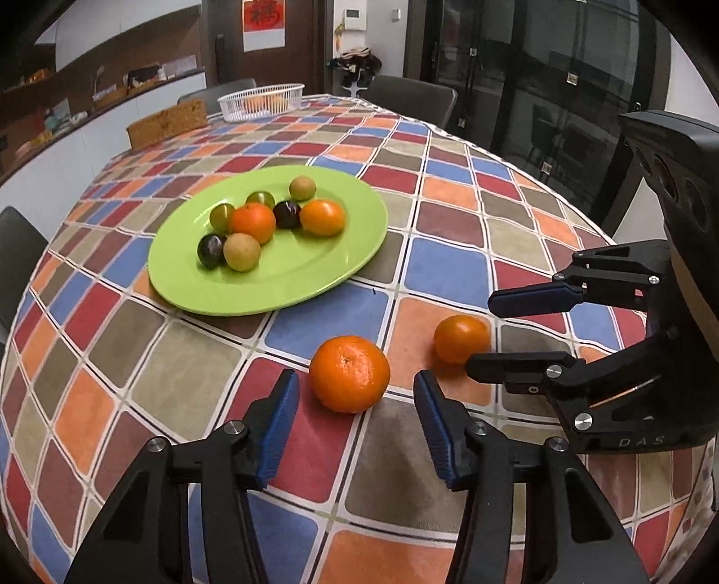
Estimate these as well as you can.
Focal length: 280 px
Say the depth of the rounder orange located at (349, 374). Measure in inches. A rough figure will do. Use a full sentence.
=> The camera is separated from the rounder orange located at (349, 374) by 5 in.
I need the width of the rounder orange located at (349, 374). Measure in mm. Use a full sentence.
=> From the image, the width of the rounder orange located at (349, 374) is estimated at 40 mm.
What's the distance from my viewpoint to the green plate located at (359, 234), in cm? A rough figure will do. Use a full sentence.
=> Along the camera's viewing axis, the green plate located at (359, 234) is 22 cm out.
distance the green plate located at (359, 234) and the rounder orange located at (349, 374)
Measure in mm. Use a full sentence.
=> The green plate located at (359, 234) and the rounder orange located at (349, 374) are 128 mm apart.
